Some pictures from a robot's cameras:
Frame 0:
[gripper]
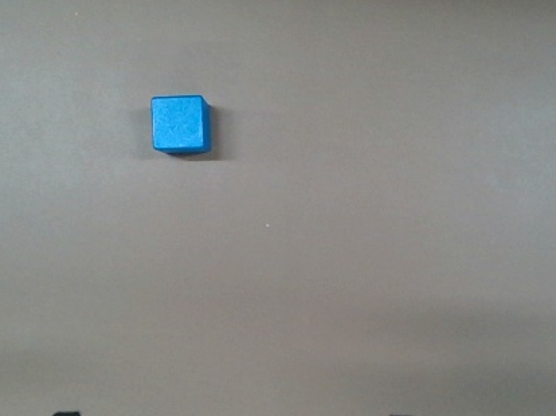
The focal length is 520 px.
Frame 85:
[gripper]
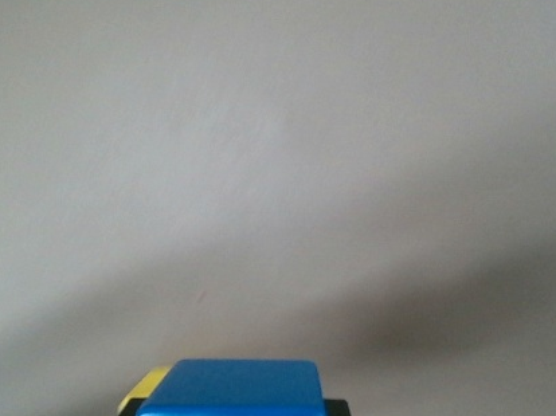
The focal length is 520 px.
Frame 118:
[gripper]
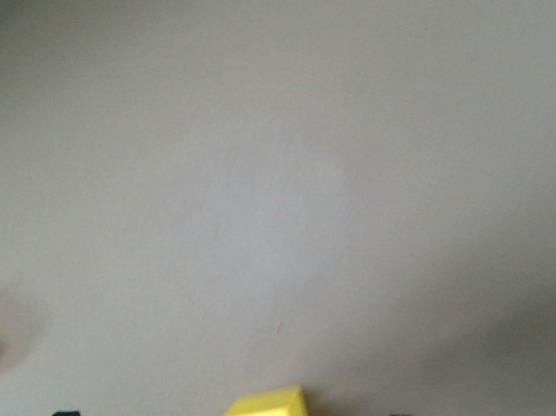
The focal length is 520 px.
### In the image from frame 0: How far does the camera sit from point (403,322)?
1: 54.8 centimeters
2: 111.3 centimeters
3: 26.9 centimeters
1

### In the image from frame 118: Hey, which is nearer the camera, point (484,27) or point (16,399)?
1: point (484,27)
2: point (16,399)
1

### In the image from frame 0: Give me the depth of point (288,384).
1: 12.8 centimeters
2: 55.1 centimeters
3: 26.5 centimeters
2

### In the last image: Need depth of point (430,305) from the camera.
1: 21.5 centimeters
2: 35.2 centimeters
2

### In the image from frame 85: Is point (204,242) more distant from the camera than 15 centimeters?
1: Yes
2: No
1

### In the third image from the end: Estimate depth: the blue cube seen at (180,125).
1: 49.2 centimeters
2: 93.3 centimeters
1

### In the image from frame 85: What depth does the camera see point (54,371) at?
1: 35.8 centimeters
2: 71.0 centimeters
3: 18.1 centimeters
1

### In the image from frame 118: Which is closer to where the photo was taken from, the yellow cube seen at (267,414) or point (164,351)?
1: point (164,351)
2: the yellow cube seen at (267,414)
2

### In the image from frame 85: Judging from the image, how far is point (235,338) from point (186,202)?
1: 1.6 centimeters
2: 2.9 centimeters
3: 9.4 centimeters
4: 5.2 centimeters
3

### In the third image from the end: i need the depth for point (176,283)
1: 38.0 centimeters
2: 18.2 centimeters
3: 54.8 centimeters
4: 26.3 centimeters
3

